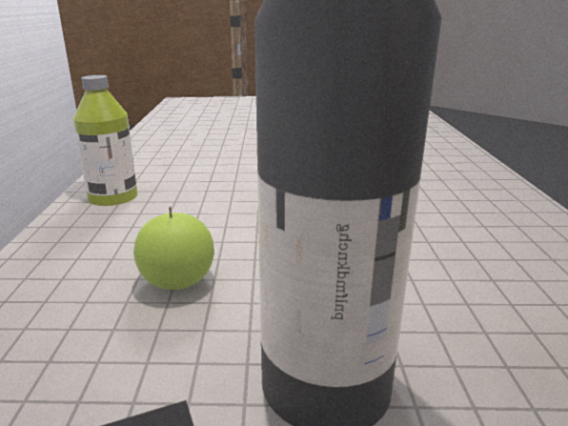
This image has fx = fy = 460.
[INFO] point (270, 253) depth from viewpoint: 253 mm
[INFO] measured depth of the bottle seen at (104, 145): 555 mm
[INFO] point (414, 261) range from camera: 471 mm
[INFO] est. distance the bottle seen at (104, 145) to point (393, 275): 430 mm
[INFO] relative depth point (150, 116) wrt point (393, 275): 791 mm
